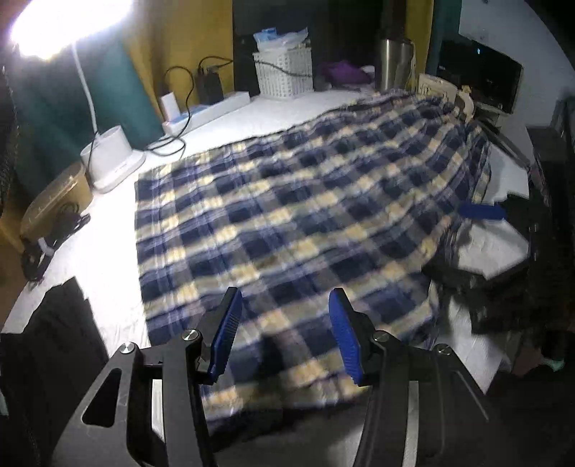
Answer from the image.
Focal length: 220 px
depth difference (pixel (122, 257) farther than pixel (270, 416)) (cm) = 8.0
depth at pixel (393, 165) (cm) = 21.5
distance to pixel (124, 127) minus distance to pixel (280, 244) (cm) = 10.7
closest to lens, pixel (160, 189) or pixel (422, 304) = pixel (422, 304)
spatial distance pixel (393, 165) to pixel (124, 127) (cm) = 42.6
